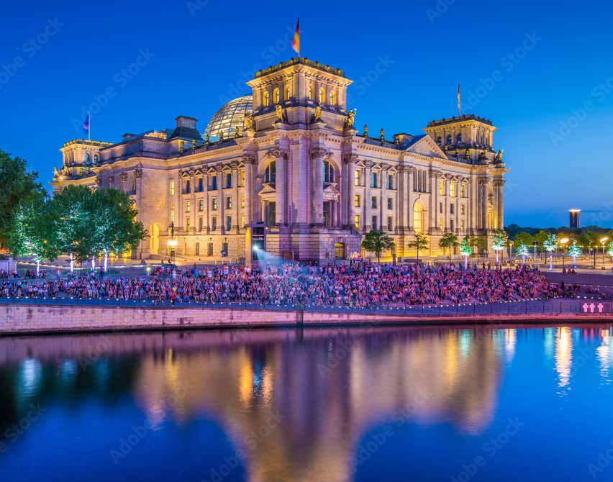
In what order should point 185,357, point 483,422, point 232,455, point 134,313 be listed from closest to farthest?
1. point 232,455
2. point 483,422
3. point 185,357
4. point 134,313

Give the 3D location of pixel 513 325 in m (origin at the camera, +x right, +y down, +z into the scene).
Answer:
(15.57, 6.36, 40.67)

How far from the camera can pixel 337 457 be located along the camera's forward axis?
54.6 ft

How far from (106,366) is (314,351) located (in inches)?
445

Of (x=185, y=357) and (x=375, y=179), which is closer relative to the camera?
(x=185, y=357)

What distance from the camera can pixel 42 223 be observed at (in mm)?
48582

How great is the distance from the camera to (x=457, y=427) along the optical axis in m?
19.4

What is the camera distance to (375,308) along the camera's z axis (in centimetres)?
3946

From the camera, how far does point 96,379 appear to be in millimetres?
24932

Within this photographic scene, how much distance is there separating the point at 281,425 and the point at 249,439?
1.69m

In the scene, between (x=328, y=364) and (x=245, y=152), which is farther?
(x=245, y=152)

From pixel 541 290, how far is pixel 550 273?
1339 cm

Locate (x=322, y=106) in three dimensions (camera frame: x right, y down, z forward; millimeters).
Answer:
(1928, -16066, 64860)

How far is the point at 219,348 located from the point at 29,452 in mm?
15280

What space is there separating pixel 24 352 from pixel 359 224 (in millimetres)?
51036

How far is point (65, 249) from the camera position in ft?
159

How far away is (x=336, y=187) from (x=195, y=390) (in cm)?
4574

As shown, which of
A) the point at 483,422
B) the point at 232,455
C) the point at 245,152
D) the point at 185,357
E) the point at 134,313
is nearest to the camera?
the point at 232,455

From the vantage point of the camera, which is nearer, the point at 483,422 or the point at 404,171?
the point at 483,422

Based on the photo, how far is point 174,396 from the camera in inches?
900

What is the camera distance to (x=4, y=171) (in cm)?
5635

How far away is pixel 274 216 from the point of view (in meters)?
66.6

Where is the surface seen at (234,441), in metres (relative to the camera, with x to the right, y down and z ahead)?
(-2.38, 6.66, 17.80)
